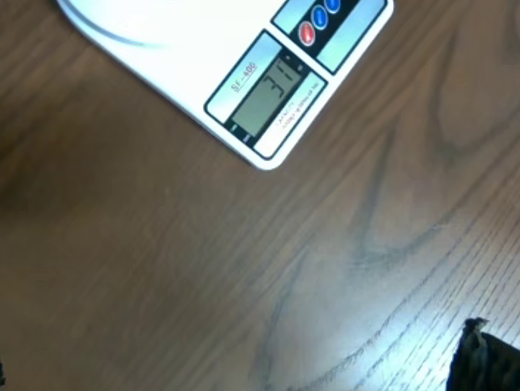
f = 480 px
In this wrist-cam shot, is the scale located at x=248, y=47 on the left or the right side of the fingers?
The answer is right.
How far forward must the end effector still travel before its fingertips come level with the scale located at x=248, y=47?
Roughly 9.7 inches.
